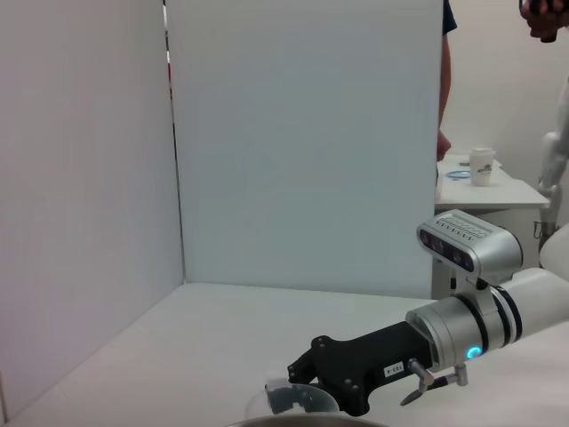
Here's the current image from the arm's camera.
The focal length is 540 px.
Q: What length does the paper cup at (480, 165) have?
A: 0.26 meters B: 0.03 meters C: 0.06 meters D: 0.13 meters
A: D
